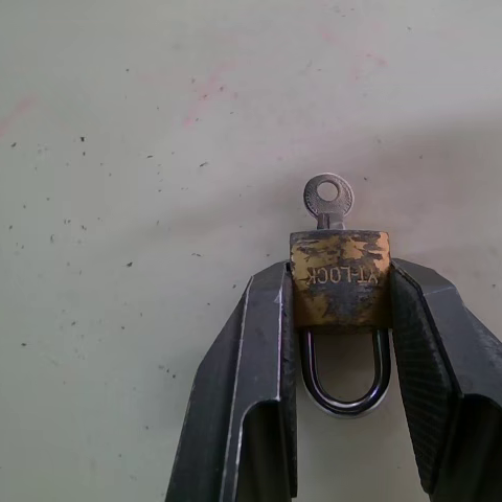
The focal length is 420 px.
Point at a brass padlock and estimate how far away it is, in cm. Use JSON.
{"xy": [339, 276], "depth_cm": 9.2}
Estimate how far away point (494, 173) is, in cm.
11.4
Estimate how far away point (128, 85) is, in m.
0.126
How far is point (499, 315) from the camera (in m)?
0.104
